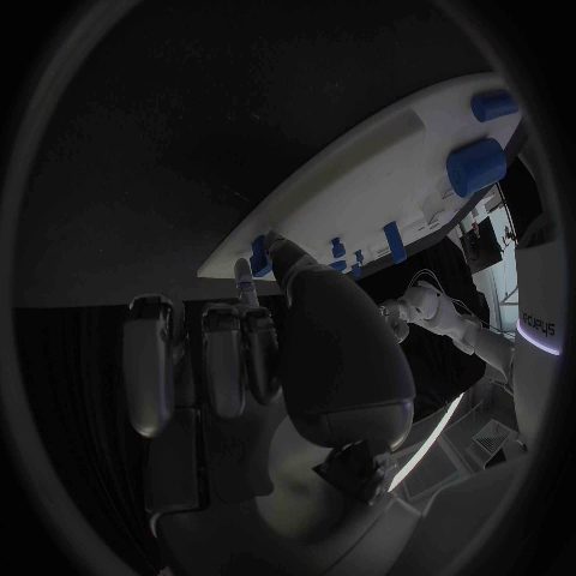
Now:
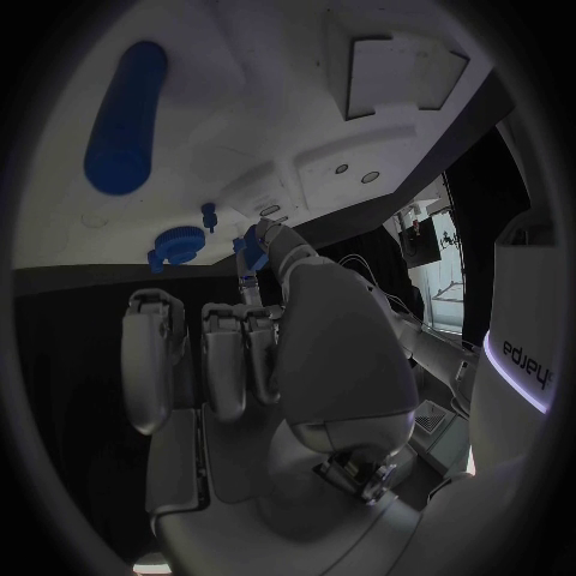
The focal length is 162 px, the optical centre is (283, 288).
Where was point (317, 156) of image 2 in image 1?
[412, 228]
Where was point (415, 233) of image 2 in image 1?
[476, 235]
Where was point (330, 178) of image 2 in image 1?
[415, 233]
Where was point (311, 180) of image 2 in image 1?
[407, 236]
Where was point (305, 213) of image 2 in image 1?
hidden
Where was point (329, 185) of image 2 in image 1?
[414, 235]
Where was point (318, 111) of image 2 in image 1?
[416, 216]
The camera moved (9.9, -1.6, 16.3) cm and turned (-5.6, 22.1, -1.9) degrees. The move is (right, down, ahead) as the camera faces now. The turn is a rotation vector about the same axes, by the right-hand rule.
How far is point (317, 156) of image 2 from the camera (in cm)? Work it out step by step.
Same point in image 1: (412, 228)
Lens distortion: too large to triangulate
Depth by eye ≈ 11.2 cm
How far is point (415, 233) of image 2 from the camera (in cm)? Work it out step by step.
Same point in image 1: (476, 235)
Lens distortion: too large to triangulate
Depth by eye ≈ 119.4 cm
